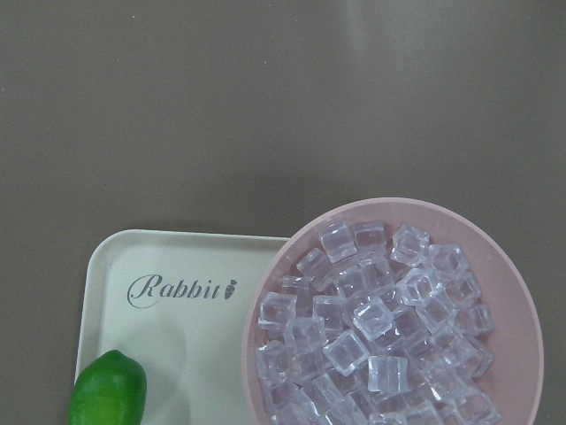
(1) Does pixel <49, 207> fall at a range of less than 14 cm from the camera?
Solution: no
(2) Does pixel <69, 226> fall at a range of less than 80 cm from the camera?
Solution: yes
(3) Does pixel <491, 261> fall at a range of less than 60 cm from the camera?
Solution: yes
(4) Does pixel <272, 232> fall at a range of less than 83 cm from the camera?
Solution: yes
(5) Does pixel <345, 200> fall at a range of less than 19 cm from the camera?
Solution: no
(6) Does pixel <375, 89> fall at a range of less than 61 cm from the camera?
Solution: yes
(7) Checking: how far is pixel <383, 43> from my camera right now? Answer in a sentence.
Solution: Pixel <383, 43> lies at roughly 40 cm from the camera.
